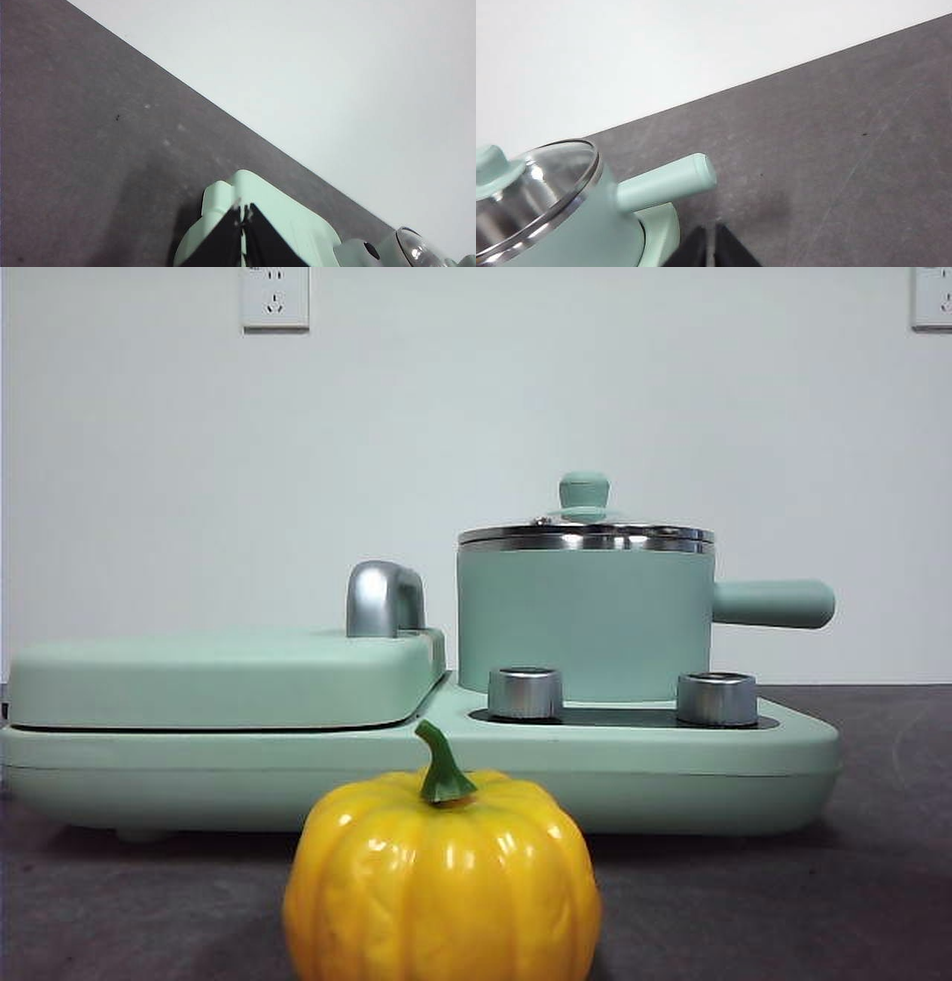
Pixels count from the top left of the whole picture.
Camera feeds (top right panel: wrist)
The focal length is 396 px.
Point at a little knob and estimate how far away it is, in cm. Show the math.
Pixel: (483, 165)
Endpoints: (478, 147), (501, 190)
Span in pixels = √((501 - 478)² + (190 - 147)²) = 49 px
Actual span ≈ 3.8 cm
Distance = focal length × actual span / span in pixels = 396 × 3.8 / 49 = 30.7 cm
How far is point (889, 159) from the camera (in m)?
0.408
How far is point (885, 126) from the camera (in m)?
0.462
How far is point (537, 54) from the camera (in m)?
0.777
